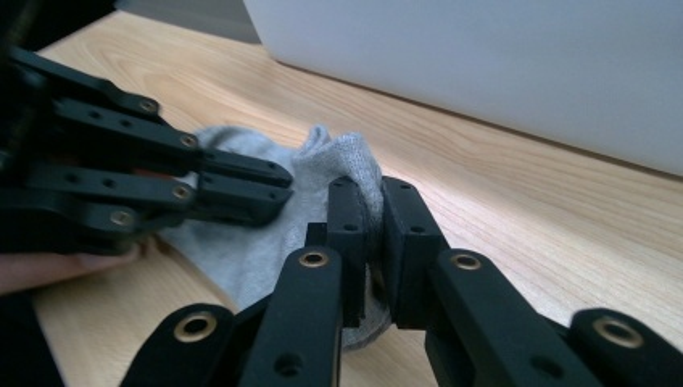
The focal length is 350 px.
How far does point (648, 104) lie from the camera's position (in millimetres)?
127

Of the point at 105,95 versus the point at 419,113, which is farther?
the point at 419,113

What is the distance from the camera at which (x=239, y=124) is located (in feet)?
0.747

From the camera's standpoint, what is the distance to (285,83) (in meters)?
0.247

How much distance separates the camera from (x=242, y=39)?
0.304 meters

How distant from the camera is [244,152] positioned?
0.193 meters

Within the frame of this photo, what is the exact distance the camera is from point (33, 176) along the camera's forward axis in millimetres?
92

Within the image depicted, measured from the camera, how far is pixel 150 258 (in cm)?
17.3

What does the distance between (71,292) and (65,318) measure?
14mm

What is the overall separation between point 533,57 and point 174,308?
0.603 ft

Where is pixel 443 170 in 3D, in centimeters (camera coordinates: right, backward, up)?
(5.0, -17.1, 1.1)

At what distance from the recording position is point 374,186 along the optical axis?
10.0 cm

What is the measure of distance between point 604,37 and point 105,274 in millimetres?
233

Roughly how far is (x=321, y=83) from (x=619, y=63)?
164 mm

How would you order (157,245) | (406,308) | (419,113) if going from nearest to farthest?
(406,308), (157,245), (419,113)

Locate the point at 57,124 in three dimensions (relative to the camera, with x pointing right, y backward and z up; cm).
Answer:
(-9.1, -11.1, 2.2)

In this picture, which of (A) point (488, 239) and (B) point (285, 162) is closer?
(A) point (488, 239)

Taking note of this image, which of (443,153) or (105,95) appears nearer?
(105,95)

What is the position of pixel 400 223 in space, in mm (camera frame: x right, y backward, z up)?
(13, -79, -7)

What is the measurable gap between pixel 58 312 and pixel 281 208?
11.7 centimetres

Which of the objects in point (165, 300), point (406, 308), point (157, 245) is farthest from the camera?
point (157, 245)

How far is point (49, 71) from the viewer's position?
11.9 cm
